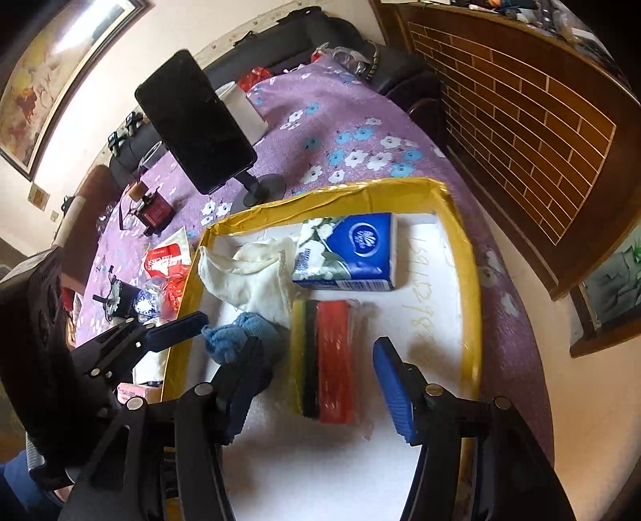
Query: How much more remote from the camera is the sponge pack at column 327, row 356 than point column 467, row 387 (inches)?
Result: approximately 2.0 in
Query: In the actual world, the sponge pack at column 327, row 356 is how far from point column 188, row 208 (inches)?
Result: approximately 13.2 in
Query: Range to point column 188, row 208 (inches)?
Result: approximately 13.8 in
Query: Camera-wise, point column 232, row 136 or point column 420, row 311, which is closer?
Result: point column 420, row 311
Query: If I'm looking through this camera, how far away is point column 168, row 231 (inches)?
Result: approximately 13.7 in
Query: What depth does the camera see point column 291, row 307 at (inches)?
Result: approximately 7.0 in
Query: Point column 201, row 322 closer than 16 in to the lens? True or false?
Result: true
